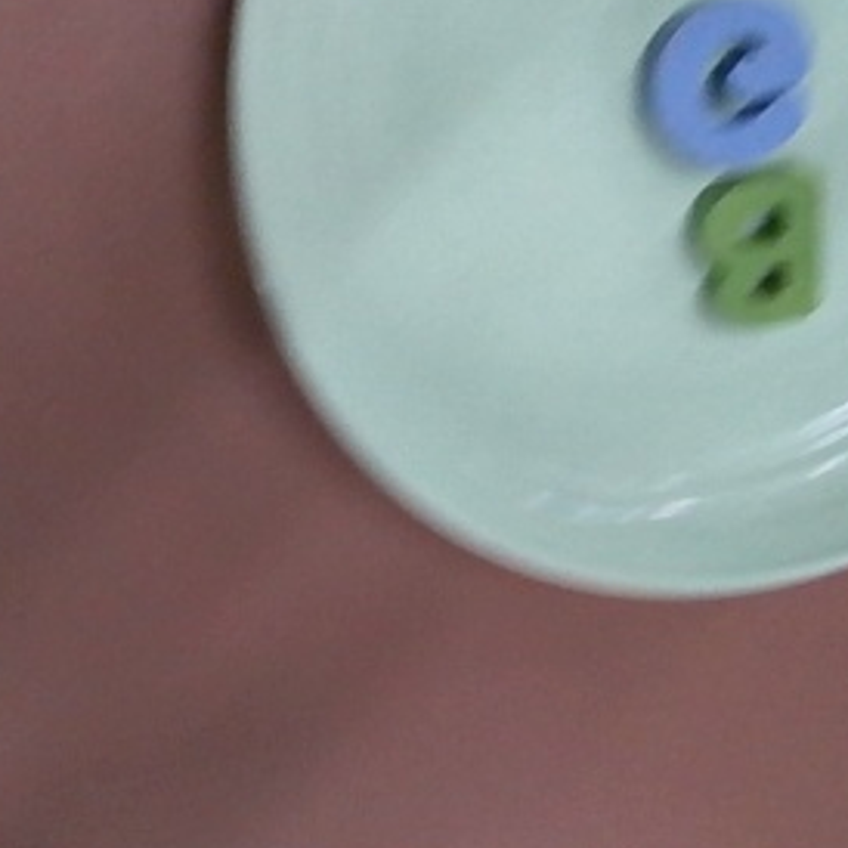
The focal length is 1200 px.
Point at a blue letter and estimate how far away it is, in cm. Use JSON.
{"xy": [728, 75], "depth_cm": 21.7}
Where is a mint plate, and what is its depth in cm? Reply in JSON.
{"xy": [549, 323], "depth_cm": 23.9}
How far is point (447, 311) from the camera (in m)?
0.233
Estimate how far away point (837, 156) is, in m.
0.234
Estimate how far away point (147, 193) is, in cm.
22.6
